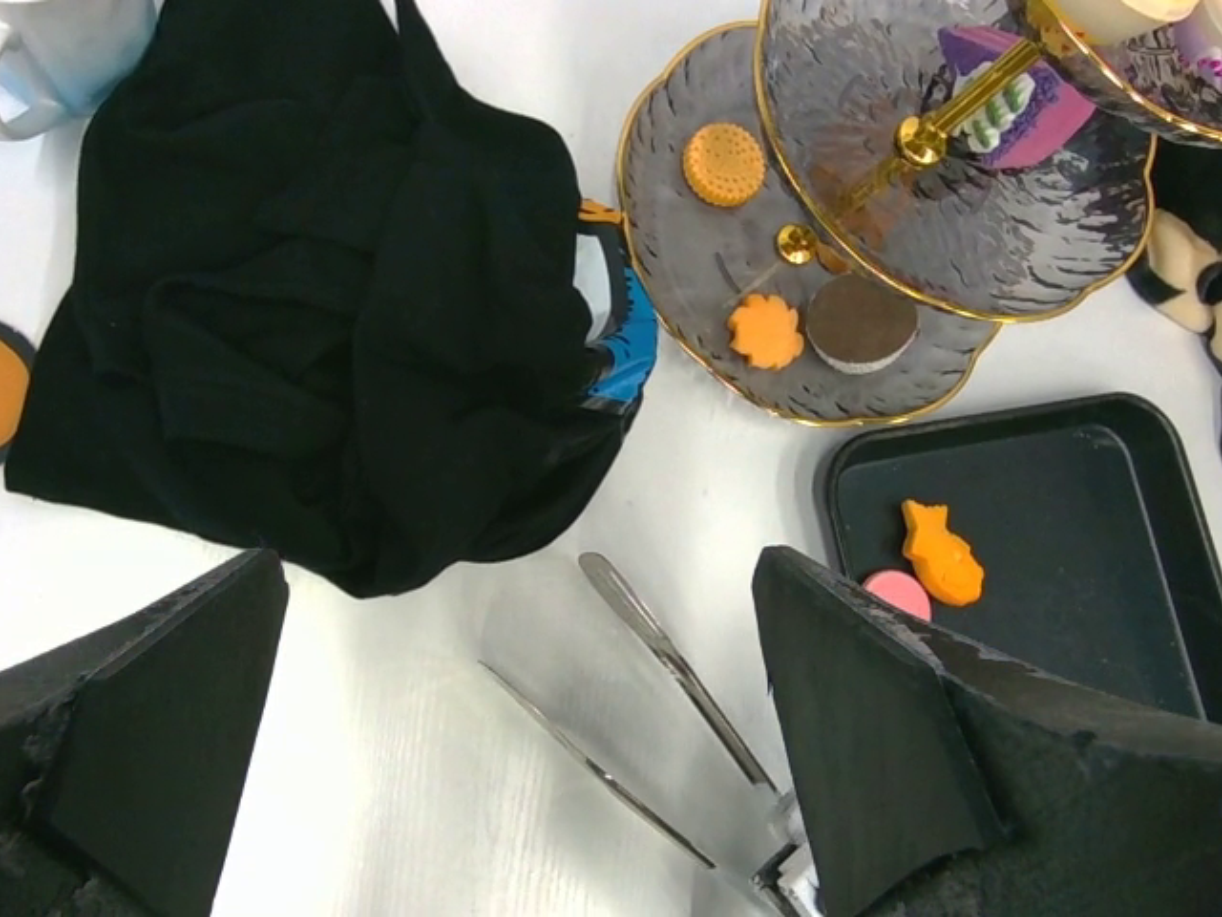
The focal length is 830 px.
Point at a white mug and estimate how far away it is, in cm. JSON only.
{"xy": [58, 48], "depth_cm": 35.3}
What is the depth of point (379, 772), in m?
0.38
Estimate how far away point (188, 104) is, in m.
0.39
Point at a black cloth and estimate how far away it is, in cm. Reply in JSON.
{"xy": [316, 367], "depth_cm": 36.1}
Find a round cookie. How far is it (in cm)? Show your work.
Location: (726, 167)
Opposite edges: (723, 123), (723, 205)
Span in the image = 205 − 123 = 82 px
Physical span ≈ 4.8 cm
Distance = focal length × physical span / span in the image = 830 × 4.8 / 82 = 48.6 cm
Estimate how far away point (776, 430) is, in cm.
45.8
